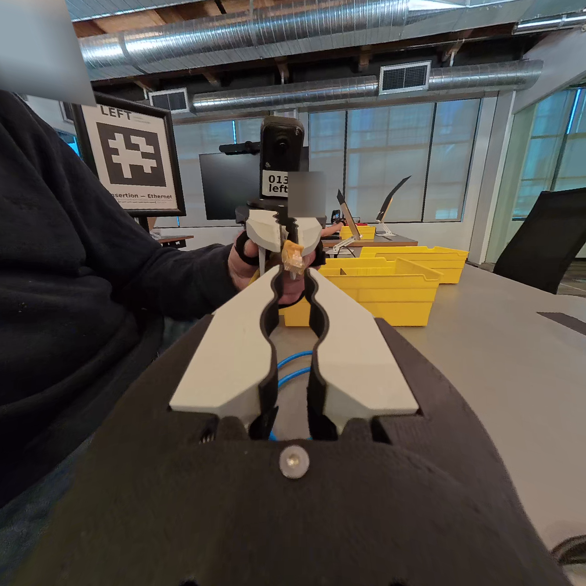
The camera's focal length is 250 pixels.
farther item, pixel (71, 243) vs the plug at (293, 257) = Pixel (71, 243).
measured depth of pixel (583, 74) = 2.86 m.
pixel (562, 182) observed depth = 4.33 m.
depth gap pixel (301, 62) vs pixel (21, 144) = 3.38 m.
pixel (22, 457)/pixel (526, 152) farther from lens = Pixel (526, 152).
the plug at (293, 257) to pixel (526, 152) straight line = 5.85 m.
